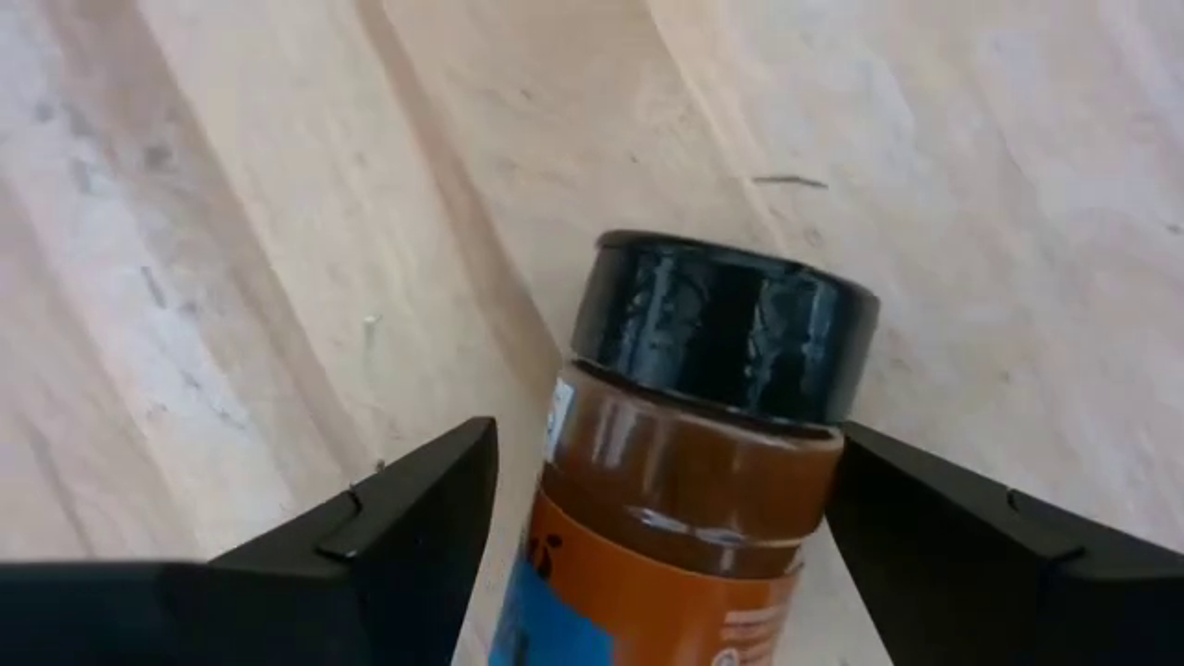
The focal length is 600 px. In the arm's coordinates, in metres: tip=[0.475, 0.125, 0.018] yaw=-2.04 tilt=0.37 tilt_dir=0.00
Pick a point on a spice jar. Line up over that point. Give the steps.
Spice jar: pixel (705, 389)
Going straight down, the gripper lands at: (653, 436)
Offset right in the picture ~ 0.009 m
Offset up in the picture ~ 0.013 m
Picture right, in the arm's axes = (cos(yaw), sin(yaw)) = (cos(-2.04), sin(-2.04)) = (-0.452, -0.892)
Picture up, in the arm's axes = (-sin(yaw), cos(yaw)) = (0.892, -0.452)
Move = offset right * picture right + offset up * picture up = 0.009 * (-0.452, -0.892) + 0.013 * (0.892, -0.452) = (0.008, -0.014) m
Target = tip + move = (0.475, 0.125) + (0.008, -0.014) = (0.483, 0.111) m
Length of the move = sqrt(0.008**2 + (-0.014)**2) = 0.016 m
Already lined up (within 0.02 m)? 0.016 < 0.02, so yes
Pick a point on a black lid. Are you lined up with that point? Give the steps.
Black lid: pixel (726, 326)
Going straight down, the gripper lands at: (653, 436)
Offset right in the picture ~ 0.012 m
Offset up in the picture ~ 0.021 m
Picture right, in the arm's axes = (cos(yaw), sin(yaw)) = (cos(-2.04), sin(-2.04)) = (-0.452, -0.892)
Picture up, in the arm's axes = (-sin(yaw), cos(yaw)) = (0.892, -0.452)
Move = offset right * picture right + offset up * picture up = 0.012 * (-0.452, -0.892) + 0.021 * (0.892, -0.452) = (0.013, -0.020) m
Target = tip + move = (0.475, 0.125) + (0.013, -0.020) = (0.488, 0.105) m
Length of the move = sqrt(0.013**2 + (-0.020)**2) = 0.024 m
Lined up (within 0.02 m)? 0.024 >= 0.02, so no
